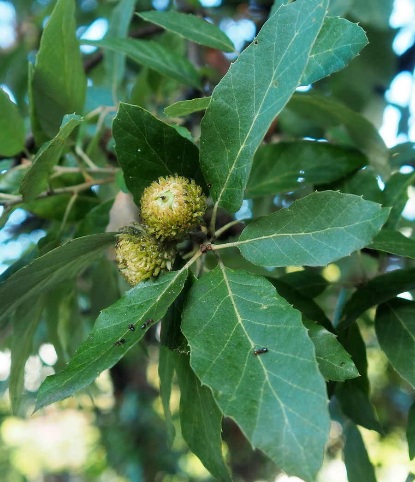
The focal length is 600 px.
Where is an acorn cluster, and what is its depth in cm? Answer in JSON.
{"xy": [159, 228], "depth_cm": 16.2}
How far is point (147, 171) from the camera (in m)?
0.17
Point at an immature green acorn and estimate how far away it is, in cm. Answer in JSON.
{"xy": [172, 207], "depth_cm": 15.9}
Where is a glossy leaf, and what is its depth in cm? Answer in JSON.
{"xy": [111, 333], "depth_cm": 14.9}
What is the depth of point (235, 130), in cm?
15.8
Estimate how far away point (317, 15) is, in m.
0.14
